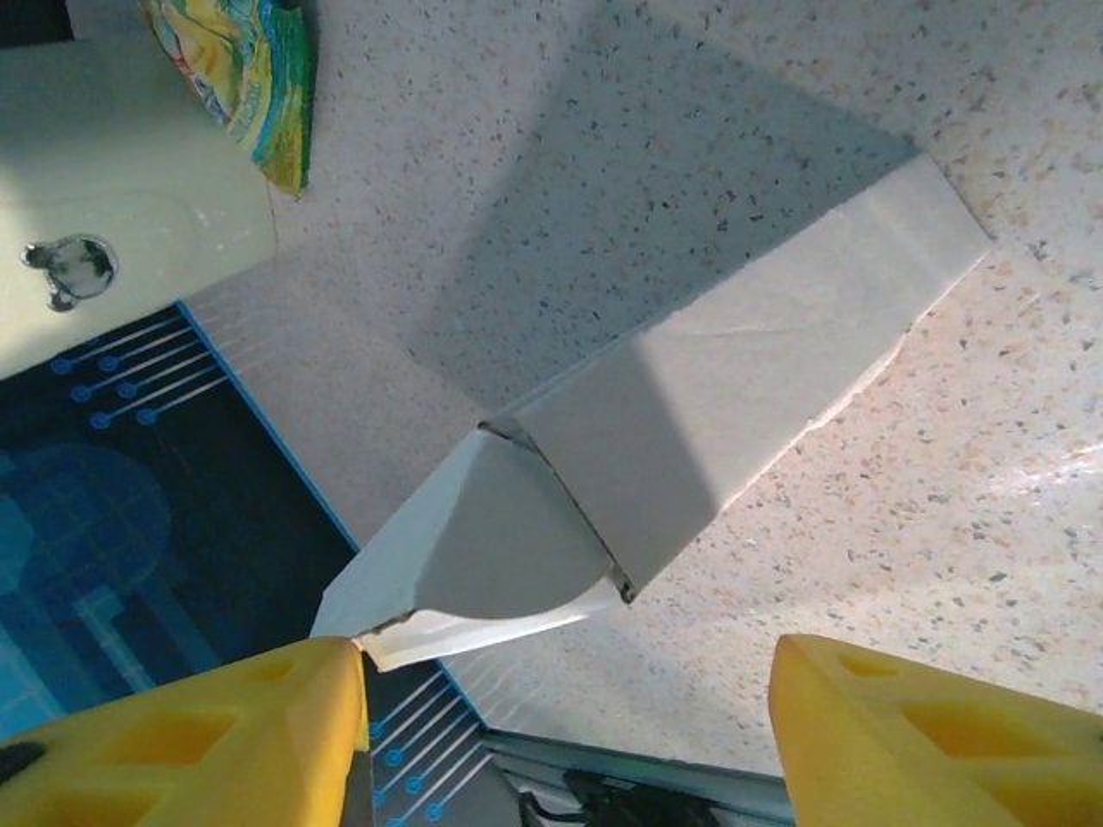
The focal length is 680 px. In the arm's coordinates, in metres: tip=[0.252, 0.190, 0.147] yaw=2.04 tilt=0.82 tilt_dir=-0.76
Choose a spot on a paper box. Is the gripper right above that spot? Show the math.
Paper box: at (579, 490)
Where the gripper would land: (954, 302)
Gap right in the image ≈ -0.008 m
Gap up in the image ≈ 0.022 m, after correcting for the viewing angle (in raw pixels, the point is below the landing spot)
Image right, in the arm's axes = (cos(yaw), sin(yaw)) = (cos(2.04), sin(2.04)) = (-0.452, 0.892)
Image up, in the arm's axes = (-sin(yaw), cos(yaw)) = (-0.892, -0.452)
Move = gap right × image right + gap up × image up = -0.008 × (-0.452, 0.892) + 0.022 × (-0.892, -0.452) = (-0.016, -0.017) m
Target = tip + move = (0.252, 0.190) + (-0.016, -0.017) = (0.236, 0.173) m
Length of the move = √((-0.016)² + (-0.017)²) = 0.023 m
Lined up (within 0.02 m)? 0.023 ≥ 0.02, so no
